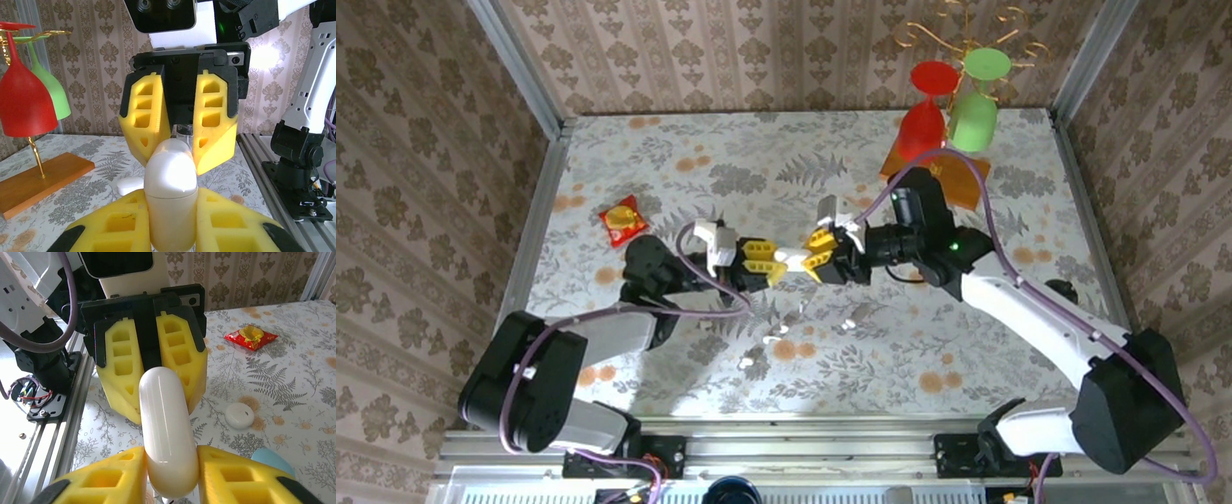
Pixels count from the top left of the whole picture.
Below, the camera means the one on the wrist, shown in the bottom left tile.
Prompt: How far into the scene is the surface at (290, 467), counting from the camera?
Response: Seen from the camera, the surface at (290, 467) lies at a depth of 11.1 inches.

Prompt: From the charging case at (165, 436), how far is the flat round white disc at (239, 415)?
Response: The flat round white disc at (239, 415) lies at a distance from the charging case at (165, 436) of about 11.7 inches.

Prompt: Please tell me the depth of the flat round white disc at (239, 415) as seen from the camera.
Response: Judging by eye, the flat round white disc at (239, 415) is 13.8 inches from the camera.

